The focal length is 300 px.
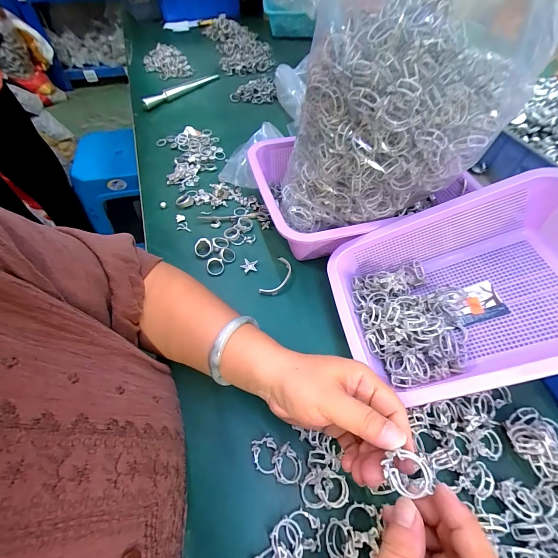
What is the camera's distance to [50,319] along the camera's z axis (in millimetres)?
185

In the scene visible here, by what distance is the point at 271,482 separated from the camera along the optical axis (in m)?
0.279

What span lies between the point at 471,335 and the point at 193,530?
332mm

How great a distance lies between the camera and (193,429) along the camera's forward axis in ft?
0.967

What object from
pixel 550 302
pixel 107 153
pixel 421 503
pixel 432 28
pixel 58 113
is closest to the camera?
pixel 421 503

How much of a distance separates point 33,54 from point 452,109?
257.2 cm

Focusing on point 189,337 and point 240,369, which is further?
point 189,337

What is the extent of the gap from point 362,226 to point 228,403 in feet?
0.829

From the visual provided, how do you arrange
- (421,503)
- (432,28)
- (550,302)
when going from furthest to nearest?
(550,302) → (432,28) → (421,503)

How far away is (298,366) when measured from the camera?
23.4cm

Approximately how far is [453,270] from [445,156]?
0.477ft

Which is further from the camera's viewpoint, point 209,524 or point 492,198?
point 492,198

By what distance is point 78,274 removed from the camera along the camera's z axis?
0.225 metres

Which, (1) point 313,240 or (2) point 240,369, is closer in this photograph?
(2) point 240,369

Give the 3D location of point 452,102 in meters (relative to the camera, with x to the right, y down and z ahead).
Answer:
(0.161, -0.164, 0.274)

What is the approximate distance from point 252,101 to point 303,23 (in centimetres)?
39.4

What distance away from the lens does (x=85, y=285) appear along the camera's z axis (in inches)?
9.02

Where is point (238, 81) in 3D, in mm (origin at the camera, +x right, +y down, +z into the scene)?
(-104, -500, 746)

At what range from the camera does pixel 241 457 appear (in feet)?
0.951

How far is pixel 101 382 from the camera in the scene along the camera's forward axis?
0.198 metres

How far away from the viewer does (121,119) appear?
2.019 metres

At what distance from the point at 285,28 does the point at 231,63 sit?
25.0 cm

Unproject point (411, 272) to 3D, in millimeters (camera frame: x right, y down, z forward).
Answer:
(171, -8, 380)
